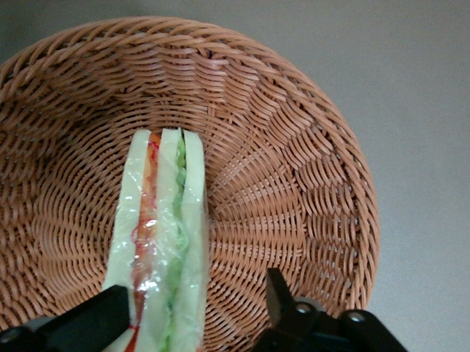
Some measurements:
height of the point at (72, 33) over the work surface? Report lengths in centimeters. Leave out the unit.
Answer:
5.5
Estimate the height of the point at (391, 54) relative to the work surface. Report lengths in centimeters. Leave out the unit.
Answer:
0.0
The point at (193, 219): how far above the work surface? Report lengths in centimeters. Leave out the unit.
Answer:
6.6
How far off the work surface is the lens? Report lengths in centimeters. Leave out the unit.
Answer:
23.3
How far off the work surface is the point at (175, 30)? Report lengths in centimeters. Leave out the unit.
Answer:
5.3
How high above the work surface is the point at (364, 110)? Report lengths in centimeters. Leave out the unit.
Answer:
0.0
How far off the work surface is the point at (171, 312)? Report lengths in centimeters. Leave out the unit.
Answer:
8.6
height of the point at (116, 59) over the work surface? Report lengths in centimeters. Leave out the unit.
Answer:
4.1
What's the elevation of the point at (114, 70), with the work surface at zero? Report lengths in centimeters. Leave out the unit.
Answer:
3.6
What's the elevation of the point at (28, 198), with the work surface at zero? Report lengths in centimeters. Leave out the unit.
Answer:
1.9
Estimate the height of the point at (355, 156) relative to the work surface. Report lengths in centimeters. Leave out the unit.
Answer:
5.1
